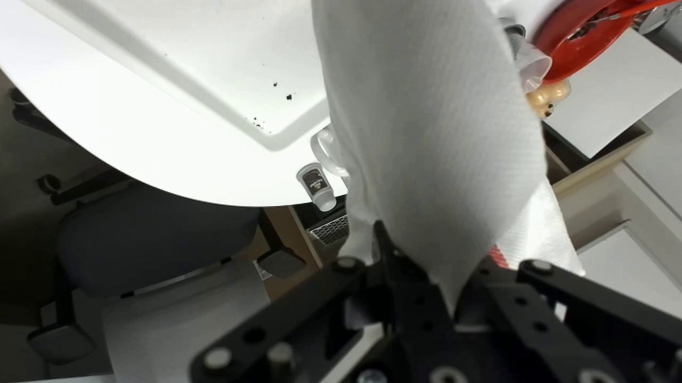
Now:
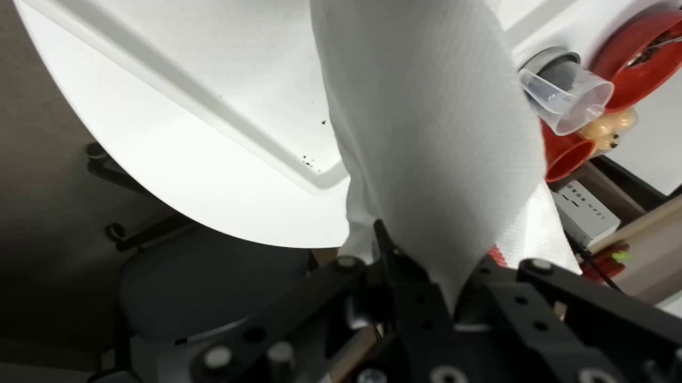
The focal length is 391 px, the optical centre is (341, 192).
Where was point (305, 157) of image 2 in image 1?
[255, 119]
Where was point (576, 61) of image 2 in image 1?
[521, 34]
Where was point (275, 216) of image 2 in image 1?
[225, 176]
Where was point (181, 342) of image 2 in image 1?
[128, 295]
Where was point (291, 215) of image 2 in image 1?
[241, 175]
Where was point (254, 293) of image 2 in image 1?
[204, 248]
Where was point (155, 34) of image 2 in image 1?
out of view
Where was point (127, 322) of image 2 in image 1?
[69, 278]
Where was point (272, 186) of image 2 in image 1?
[222, 147]
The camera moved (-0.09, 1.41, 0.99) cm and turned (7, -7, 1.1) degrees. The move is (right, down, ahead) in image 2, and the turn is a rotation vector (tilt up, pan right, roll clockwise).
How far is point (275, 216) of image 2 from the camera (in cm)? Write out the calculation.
Same point in image 1: (225, 176)
Lens distortion: small
Without the rotation = (225, 176) rotated by (-7, 7, -1.1) degrees = (275, 225)
Shift in y = 225 - 216 = 9 px, too small to triangulate
Estimated depth ≈ 54.1 cm
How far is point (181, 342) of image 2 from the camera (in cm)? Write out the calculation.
Same point in image 1: (128, 295)
Lens distortion: small
Without the rotation = (128, 295) rotated by (-7, 7, -1.1) degrees = (182, 344)
Shift in y = 344 - 342 = 2 px, too small to triangulate
Estimated depth ≈ 110.3 cm
